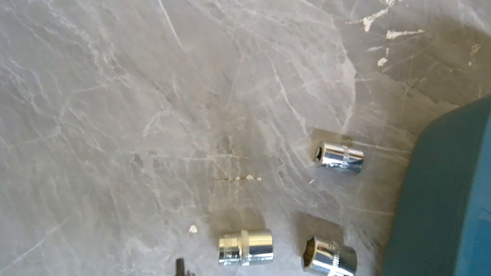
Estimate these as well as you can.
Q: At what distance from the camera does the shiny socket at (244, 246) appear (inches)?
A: 5.7 in
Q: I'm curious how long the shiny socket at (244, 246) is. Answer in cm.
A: 3.0 cm
